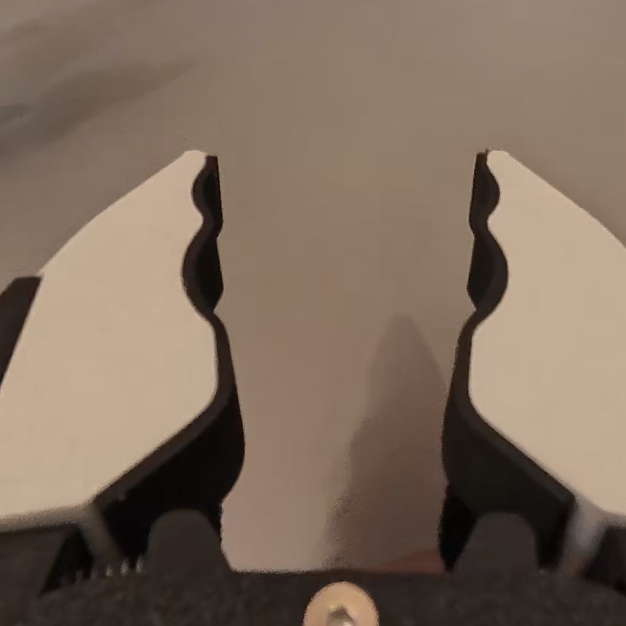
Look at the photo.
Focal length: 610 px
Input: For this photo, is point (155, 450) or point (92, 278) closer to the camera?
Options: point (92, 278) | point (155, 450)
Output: point (155, 450)
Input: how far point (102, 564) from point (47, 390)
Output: 0.8 inches
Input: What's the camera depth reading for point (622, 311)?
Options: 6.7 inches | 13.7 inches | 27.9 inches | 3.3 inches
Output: 3.3 inches
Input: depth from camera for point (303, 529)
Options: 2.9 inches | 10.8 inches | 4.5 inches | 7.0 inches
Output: 7.0 inches
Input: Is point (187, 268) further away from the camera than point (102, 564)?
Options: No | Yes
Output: Yes
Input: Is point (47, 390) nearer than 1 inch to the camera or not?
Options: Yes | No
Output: No
